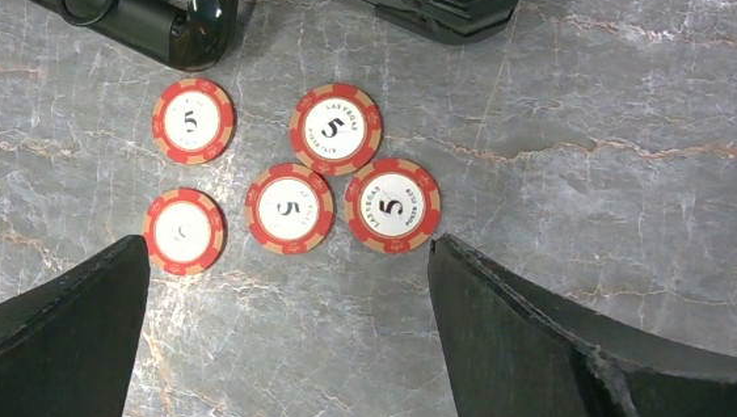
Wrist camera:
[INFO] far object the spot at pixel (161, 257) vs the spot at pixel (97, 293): the spot at pixel (161, 257)
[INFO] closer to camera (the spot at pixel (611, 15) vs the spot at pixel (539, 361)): the spot at pixel (539, 361)
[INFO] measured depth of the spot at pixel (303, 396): 24.8 centimeters
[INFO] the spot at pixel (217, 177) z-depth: 25.1 centimeters
